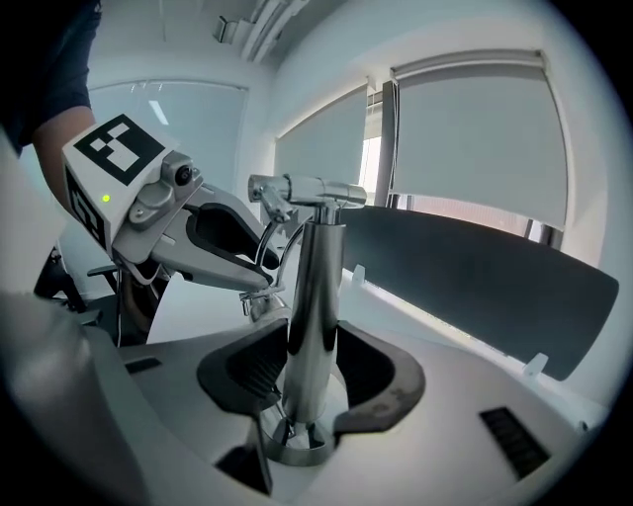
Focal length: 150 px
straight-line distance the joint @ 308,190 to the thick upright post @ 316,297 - 2.2 in
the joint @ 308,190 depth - 2.7 in
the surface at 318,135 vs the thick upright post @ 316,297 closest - the thick upright post @ 316,297
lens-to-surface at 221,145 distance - 48.1 in
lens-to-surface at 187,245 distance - 3.8 in
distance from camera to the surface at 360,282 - 19.5 in
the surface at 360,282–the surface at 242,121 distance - 75.9 in
